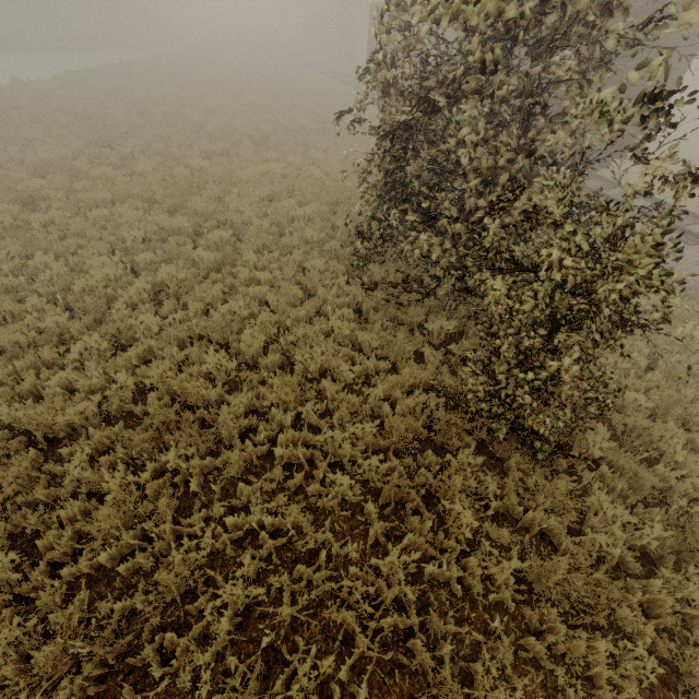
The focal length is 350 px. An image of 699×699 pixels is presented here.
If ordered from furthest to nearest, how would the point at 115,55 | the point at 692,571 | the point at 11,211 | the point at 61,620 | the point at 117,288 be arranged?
the point at 115,55 → the point at 11,211 → the point at 117,288 → the point at 692,571 → the point at 61,620

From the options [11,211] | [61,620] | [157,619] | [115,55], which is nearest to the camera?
[61,620]

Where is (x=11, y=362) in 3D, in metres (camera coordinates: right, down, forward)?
(-5.87, 0.22, 6.07)

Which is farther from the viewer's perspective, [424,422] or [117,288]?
[117,288]

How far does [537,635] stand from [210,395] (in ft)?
17.3

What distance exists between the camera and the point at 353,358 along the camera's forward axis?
22.4ft

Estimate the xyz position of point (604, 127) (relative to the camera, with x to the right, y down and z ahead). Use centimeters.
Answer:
(206, -180, 282)

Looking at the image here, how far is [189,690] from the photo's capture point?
344 centimetres

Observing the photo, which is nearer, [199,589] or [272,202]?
[199,589]

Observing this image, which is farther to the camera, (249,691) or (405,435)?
(405,435)

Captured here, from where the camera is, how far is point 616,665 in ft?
12.3

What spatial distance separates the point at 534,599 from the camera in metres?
4.04

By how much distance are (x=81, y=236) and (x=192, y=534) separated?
29.5 ft

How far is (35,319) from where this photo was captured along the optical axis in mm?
6688

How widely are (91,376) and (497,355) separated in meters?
6.48

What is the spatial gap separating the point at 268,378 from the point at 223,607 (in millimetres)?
3420

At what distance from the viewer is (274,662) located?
3.62 meters

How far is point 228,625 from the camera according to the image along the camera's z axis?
366 cm

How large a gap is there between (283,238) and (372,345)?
487 centimetres

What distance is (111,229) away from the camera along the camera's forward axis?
9633mm

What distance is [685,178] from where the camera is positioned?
2926 mm

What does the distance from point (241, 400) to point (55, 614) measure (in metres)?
3.02

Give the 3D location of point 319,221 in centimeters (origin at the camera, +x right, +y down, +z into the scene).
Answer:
(-84, -361, 982)
